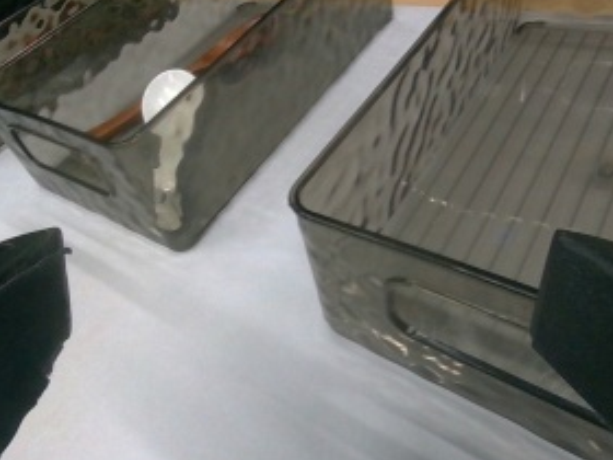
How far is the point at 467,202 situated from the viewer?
234 millimetres

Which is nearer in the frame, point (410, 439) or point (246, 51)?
point (410, 439)

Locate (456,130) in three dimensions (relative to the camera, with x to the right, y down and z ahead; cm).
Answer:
(8.0, -5.4, 26.9)

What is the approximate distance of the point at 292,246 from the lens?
239mm

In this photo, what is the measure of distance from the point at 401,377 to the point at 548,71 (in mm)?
206

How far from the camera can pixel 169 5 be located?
363 millimetres

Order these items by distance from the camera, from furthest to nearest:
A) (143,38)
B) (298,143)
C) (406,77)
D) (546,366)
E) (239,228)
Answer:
(143,38)
(298,143)
(239,228)
(406,77)
(546,366)

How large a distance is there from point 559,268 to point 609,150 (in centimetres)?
19.0

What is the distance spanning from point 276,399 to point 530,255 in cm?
12.1

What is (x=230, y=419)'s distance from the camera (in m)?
0.186

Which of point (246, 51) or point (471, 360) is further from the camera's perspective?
point (246, 51)

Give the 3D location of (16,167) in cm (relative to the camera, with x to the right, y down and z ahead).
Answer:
(-21.6, -4.6, 33.0)

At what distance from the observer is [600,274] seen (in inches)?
3.07

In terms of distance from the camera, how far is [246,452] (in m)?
0.177

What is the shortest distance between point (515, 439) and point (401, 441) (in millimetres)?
36

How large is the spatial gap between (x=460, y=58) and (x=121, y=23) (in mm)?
238

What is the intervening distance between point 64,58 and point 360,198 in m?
0.238

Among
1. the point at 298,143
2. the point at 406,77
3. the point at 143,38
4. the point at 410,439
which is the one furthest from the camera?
the point at 143,38

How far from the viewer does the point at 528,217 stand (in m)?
0.224

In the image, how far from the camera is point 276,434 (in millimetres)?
180

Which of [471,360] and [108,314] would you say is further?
[108,314]

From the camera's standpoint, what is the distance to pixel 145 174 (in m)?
0.206

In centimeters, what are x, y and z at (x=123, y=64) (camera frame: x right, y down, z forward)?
(-13.9, -12.5, 34.4)
